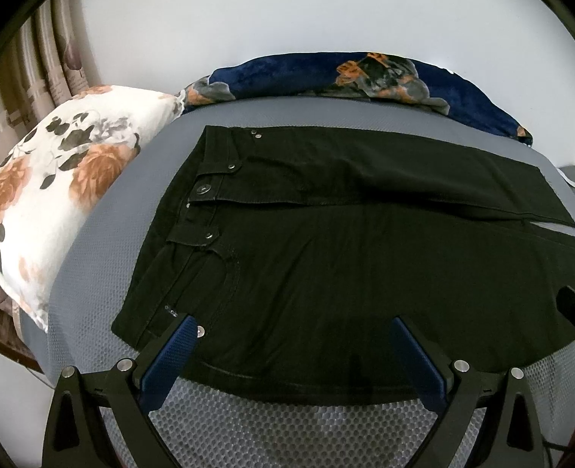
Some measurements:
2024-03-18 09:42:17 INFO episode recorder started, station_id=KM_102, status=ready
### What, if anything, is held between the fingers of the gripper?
Nothing

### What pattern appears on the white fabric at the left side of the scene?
A floral print

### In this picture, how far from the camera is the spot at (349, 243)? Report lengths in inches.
roughly 8.9 inches

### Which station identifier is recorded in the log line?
KM_102

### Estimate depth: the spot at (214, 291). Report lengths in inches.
roughly 8.0 inches

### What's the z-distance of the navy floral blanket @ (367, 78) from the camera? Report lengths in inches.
roughly 17.1 inches

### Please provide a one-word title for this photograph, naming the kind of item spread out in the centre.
Garment

